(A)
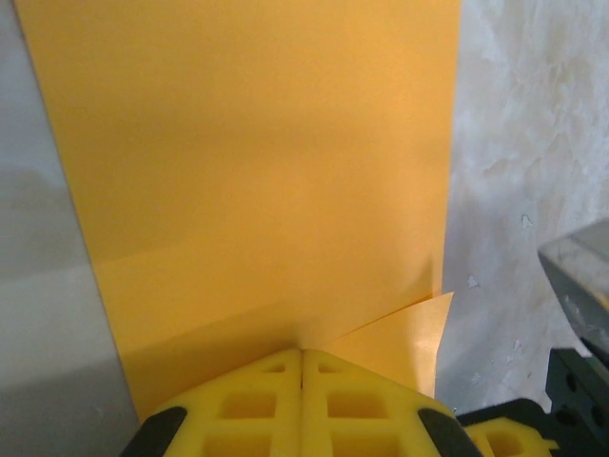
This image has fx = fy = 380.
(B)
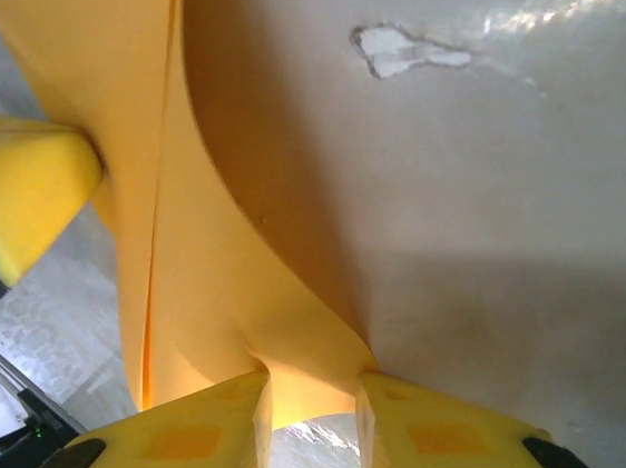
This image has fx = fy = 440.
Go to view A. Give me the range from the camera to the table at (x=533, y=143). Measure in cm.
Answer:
16.7 cm
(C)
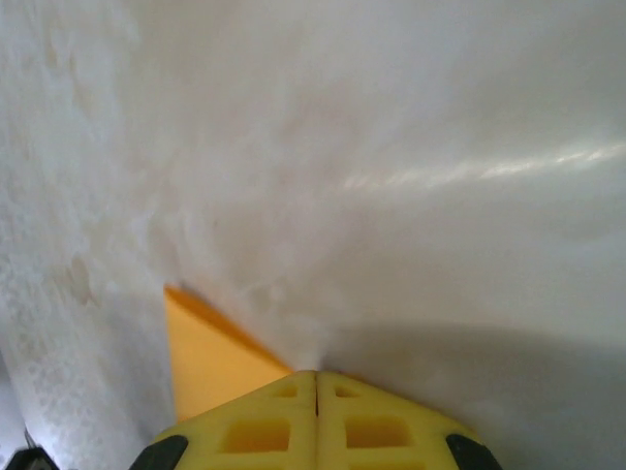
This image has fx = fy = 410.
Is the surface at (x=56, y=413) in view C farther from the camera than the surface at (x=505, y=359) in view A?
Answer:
yes
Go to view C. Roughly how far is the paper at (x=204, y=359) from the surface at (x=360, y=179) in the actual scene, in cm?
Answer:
8.5 cm
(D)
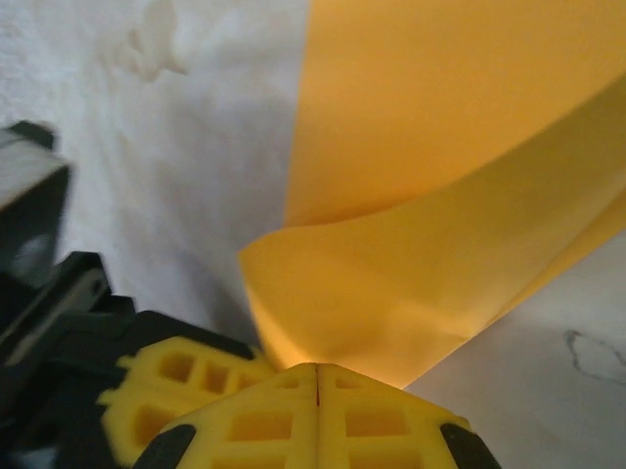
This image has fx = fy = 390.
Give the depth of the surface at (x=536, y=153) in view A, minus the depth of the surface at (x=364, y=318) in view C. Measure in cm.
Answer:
9.1 cm
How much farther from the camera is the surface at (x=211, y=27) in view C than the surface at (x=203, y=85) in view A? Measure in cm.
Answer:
2.3 cm
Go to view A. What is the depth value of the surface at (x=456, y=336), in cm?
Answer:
15.2 cm
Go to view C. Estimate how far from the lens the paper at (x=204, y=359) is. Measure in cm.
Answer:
12.7 cm
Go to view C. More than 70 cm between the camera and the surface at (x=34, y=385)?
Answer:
no
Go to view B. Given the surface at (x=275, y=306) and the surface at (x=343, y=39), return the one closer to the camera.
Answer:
the surface at (x=343, y=39)
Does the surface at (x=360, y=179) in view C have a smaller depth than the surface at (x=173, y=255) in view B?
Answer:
yes
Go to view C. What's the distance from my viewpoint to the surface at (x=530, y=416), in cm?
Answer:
6.2 cm
